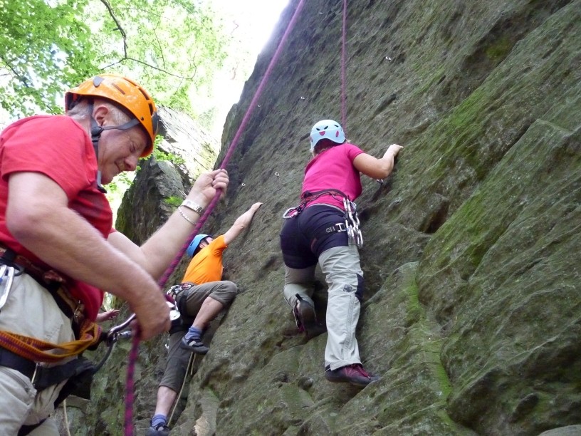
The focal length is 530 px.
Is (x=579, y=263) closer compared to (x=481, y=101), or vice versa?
(x=579, y=263)

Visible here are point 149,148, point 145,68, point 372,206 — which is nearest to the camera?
point 149,148

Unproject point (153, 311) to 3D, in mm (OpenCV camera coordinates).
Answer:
(-505, 345, 1969)

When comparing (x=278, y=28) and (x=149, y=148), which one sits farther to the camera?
(x=278, y=28)

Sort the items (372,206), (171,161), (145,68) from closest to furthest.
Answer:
(372,206) → (171,161) → (145,68)

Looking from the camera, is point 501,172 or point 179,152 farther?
point 179,152

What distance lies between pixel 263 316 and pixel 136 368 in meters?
2.77

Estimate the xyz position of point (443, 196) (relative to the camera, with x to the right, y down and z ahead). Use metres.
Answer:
(1.05, -0.14, 3.65)

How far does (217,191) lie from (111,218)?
0.79m

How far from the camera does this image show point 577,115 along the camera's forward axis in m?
2.75

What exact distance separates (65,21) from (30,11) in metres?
0.60

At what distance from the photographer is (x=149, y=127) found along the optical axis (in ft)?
8.41

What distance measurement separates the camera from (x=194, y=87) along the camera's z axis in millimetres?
20000

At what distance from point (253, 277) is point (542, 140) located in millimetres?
3571

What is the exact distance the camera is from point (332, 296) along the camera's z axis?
3.53m

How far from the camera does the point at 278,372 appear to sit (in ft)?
13.0

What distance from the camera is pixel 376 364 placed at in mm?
3092

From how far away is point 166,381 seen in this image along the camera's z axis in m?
5.38

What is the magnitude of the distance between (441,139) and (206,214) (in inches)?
80.9

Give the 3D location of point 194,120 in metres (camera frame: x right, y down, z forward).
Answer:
(-2.95, -2.99, 16.34)

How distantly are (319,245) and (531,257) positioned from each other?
5.48ft

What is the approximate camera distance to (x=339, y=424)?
288 cm

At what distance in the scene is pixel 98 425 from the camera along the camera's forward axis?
6.38 m
